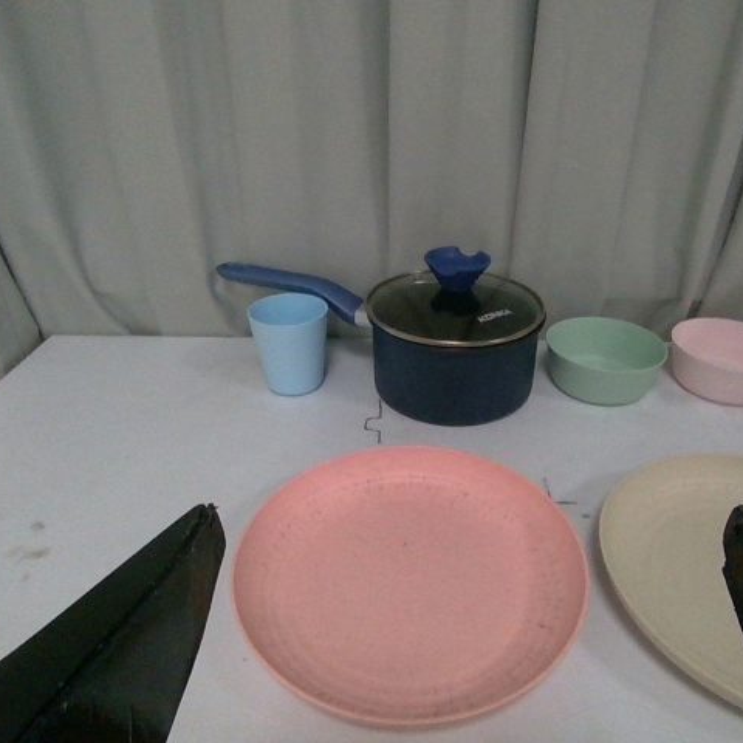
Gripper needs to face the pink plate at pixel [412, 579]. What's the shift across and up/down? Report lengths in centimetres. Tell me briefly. You'd go 0.3 centimetres left and 25.5 centimetres down.
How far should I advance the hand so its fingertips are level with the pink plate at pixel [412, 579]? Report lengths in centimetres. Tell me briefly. 21.6 centimetres more.
